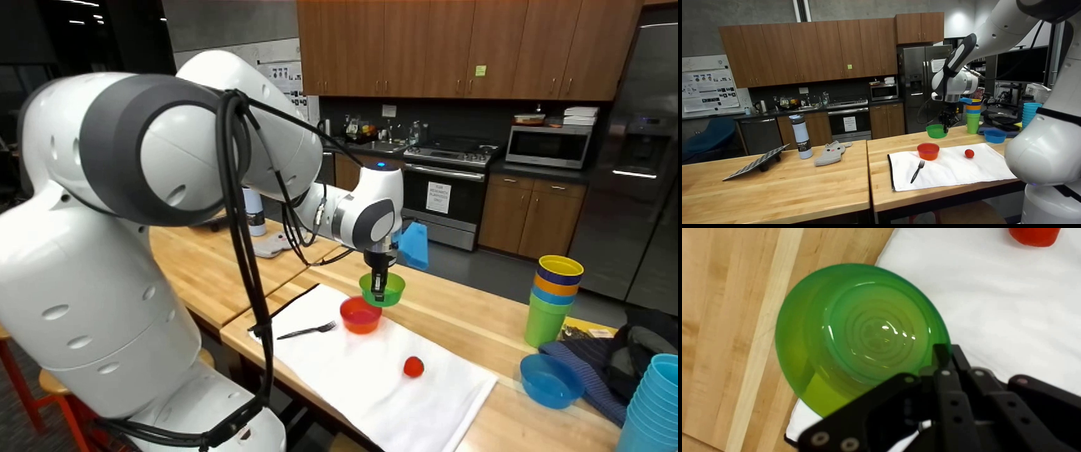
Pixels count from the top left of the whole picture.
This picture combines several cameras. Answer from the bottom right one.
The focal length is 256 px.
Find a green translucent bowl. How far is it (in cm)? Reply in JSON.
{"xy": [867, 328], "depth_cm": 20.0}
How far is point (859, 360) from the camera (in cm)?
20.4
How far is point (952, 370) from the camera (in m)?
0.129
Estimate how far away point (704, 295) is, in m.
0.349
